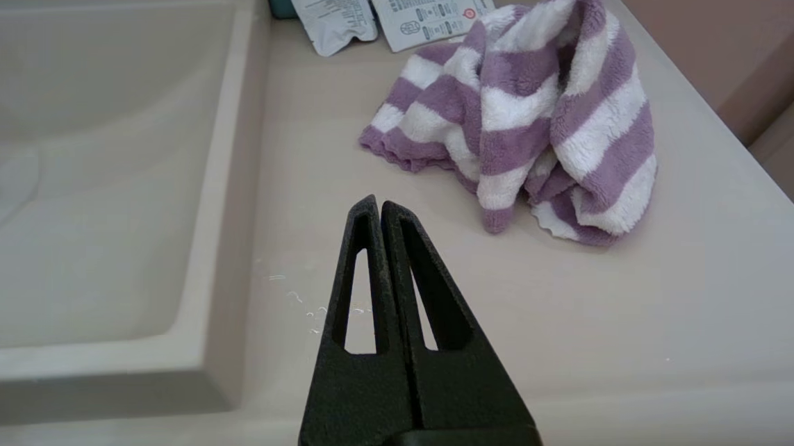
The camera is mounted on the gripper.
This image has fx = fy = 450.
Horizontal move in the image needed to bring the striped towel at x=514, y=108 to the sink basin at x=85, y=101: left.
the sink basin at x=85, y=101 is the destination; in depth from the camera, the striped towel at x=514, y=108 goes farther
